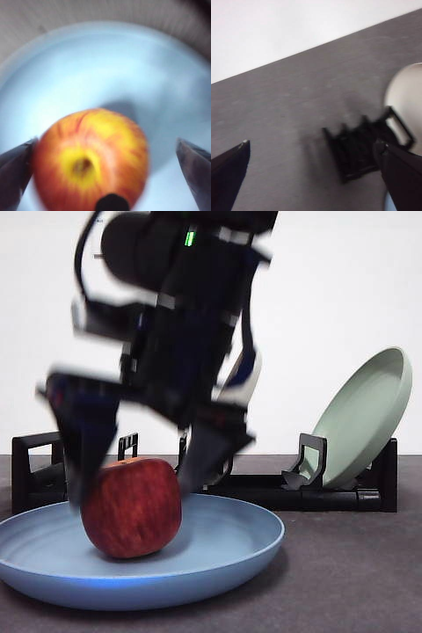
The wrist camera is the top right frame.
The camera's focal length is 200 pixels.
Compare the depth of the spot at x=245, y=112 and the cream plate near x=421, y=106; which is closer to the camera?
The cream plate near x=421, y=106

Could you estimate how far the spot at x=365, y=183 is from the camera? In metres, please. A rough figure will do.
Approx. 0.47 metres

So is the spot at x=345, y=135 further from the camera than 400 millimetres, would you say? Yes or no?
Yes

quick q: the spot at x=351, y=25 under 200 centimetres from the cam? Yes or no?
Yes

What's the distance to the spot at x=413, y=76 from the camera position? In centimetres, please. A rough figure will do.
Approx. 46 centimetres

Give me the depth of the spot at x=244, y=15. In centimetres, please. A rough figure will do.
Approx. 66 centimetres

